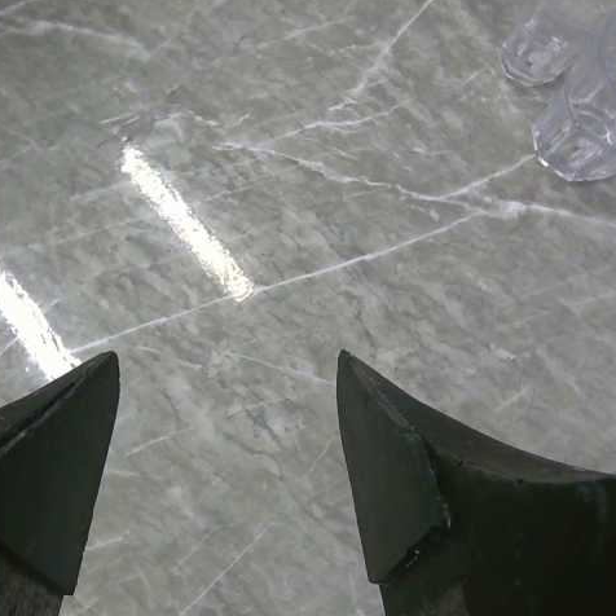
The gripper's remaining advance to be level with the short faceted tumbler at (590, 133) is 21.9 centimeters.
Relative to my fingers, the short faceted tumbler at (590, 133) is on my right.
